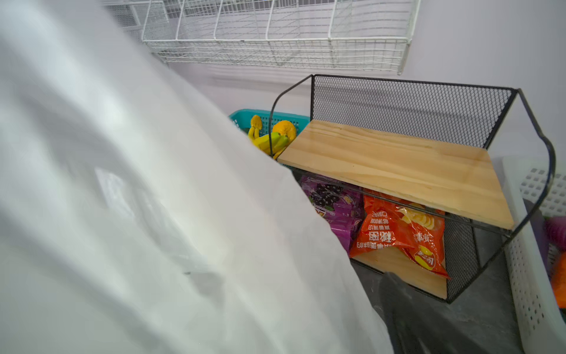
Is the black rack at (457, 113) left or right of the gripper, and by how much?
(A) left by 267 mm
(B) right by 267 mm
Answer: (B) right by 267 mm
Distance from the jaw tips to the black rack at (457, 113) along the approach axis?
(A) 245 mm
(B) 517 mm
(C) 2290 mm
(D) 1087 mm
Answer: (A) 245 mm
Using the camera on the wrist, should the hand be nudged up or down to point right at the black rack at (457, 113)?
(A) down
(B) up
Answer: (B) up
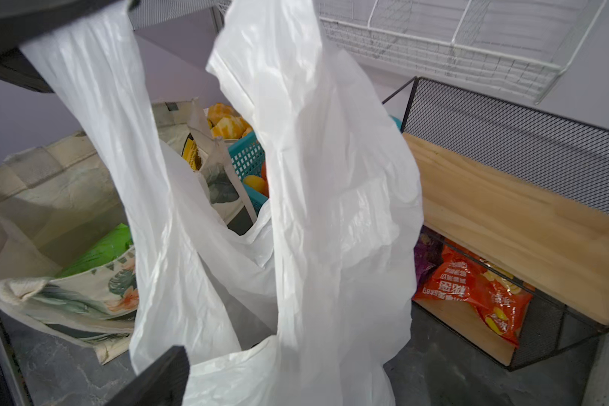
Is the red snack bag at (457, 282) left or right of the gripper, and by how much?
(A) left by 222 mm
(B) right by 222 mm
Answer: (B) right by 222 mm
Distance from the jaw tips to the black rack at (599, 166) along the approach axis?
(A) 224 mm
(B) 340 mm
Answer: (A) 224 mm
